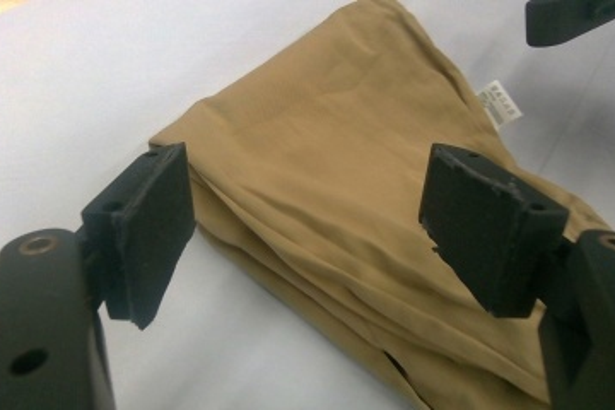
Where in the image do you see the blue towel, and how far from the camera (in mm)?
This photo doesn't show any blue towel.
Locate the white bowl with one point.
I don't see the white bowl anywhere in the frame.
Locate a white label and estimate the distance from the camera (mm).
x=499, y=103, 214 millimeters
